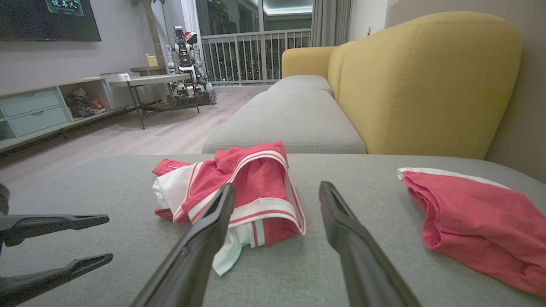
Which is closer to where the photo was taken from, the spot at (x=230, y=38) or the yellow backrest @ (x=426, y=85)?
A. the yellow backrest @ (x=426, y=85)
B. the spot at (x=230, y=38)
A. the yellow backrest @ (x=426, y=85)

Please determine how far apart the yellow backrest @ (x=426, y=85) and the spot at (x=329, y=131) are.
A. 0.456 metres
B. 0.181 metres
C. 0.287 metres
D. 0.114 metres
C. 0.287 metres

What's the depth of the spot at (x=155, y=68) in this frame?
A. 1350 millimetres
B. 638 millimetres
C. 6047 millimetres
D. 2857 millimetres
D. 2857 millimetres

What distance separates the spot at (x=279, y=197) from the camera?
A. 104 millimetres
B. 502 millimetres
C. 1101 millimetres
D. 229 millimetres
D. 229 millimetres

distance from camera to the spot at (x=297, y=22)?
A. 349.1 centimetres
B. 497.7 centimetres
A. 349.1 centimetres

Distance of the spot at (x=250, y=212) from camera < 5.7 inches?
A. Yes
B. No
B. No

